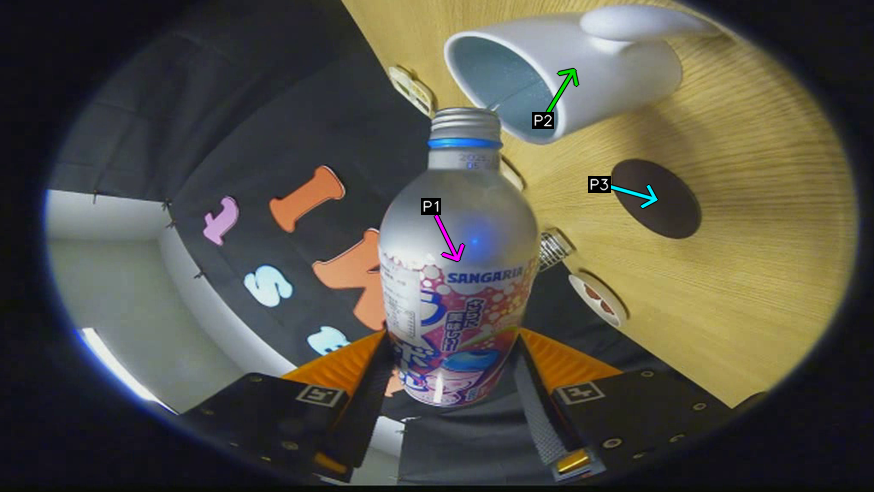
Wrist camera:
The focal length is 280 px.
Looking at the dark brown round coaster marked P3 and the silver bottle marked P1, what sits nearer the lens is the silver bottle.
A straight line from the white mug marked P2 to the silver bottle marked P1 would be 8 centimetres long.
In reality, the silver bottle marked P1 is 6 centimetres wide.
